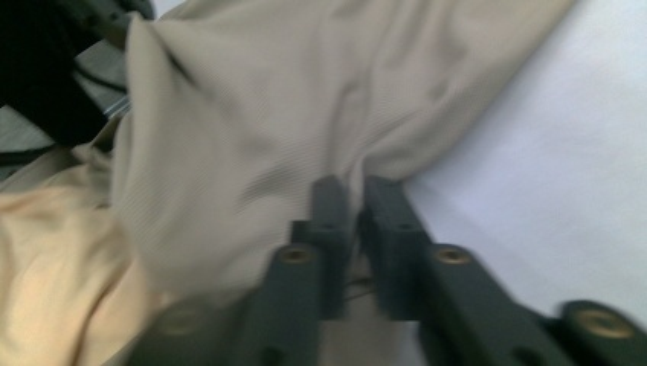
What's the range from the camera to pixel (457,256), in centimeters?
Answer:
6.9 cm, roughly.
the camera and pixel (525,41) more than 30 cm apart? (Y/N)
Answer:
N
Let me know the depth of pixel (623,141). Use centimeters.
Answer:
11.4 cm from the camera.
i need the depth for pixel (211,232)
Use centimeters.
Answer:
10.4 cm, roughly.
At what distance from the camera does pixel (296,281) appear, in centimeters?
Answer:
Around 6.1 cm.
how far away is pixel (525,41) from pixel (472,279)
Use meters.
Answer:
Somewhere around 0.098 m.
